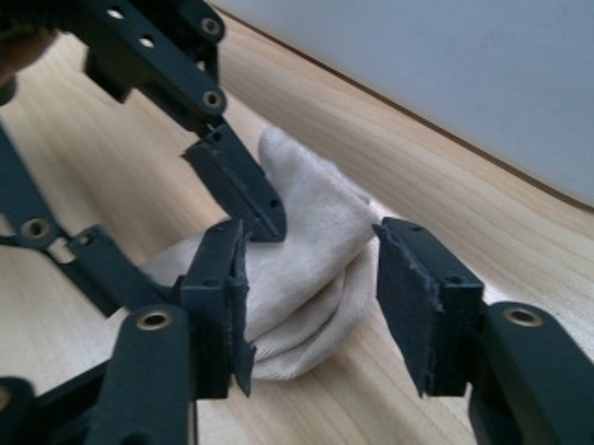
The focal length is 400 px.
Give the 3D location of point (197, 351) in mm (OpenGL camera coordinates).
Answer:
(-16, -21, -65)

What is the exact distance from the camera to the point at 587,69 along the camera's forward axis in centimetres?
11.3

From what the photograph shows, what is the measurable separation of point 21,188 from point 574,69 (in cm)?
14.8

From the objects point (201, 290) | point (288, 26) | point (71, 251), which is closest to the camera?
point (201, 290)

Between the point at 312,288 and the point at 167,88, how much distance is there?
0.232ft

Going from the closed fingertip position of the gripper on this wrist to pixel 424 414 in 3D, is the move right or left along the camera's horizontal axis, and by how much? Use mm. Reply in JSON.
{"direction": "right", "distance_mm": 35}

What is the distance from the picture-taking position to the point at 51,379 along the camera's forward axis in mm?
144

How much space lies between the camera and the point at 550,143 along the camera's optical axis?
0.139 meters

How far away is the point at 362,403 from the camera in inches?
4.99

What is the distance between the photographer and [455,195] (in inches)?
6.39

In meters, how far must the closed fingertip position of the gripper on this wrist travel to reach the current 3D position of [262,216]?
0.016

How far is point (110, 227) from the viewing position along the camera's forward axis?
179mm

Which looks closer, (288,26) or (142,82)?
(142,82)

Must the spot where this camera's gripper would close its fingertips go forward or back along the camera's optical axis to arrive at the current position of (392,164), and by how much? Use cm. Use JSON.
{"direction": "forward", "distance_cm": 6.3}

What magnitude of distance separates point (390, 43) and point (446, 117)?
38 millimetres

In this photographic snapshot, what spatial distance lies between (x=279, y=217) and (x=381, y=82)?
103 mm

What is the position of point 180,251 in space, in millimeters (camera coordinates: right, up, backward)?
(-37, -9, -127)

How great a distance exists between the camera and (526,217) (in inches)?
6.03

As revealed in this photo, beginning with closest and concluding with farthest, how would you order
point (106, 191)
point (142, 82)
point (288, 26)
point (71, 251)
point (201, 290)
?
1. point (201, 290)
2. point (71, 251)
3. point (142, 82)
4. point (106, 191)
5. point (288, 26)

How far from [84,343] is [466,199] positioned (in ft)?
0.519

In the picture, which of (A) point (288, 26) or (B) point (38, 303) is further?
(A) point (288, 26)

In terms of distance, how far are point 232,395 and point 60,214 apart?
0.123 metres

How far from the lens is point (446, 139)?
17.8 cm

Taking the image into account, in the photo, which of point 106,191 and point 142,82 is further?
point 106,191

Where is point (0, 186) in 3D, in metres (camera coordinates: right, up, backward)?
(-0.068, 0.008, -0.090)

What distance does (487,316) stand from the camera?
65mm

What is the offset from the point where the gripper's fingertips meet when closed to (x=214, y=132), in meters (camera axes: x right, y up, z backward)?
(-0.028, 0.034, -0.008)
